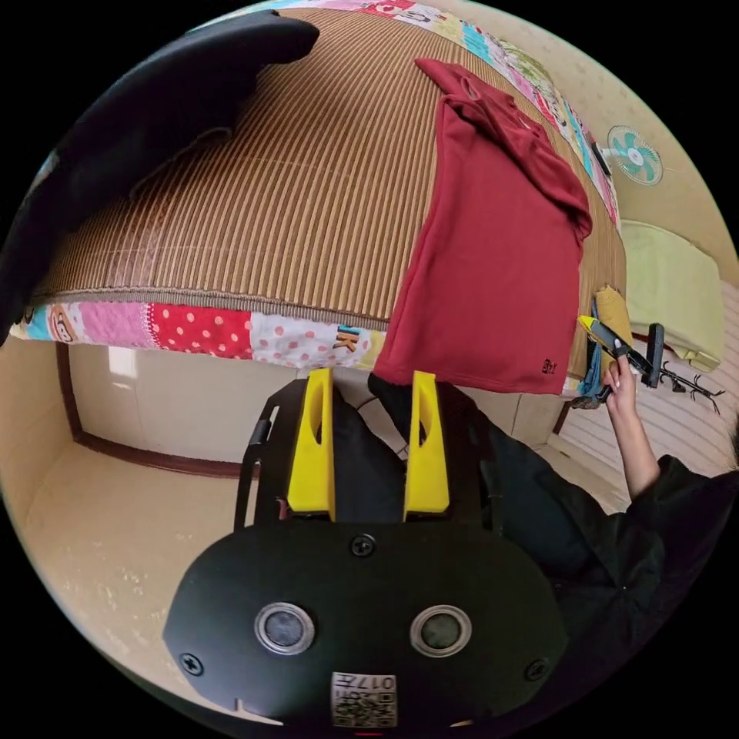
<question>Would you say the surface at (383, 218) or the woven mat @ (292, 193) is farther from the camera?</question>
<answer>The surface at (383, 218), it's more distant.</answer>
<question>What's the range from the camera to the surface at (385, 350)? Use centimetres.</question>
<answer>It's 29.9 centimetres away.</answer>
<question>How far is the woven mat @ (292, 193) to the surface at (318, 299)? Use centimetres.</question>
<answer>They're about 13.7 centimetres apart.</answer>
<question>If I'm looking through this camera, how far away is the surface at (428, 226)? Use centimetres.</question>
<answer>Close to 25.7 centimetres.</answer>
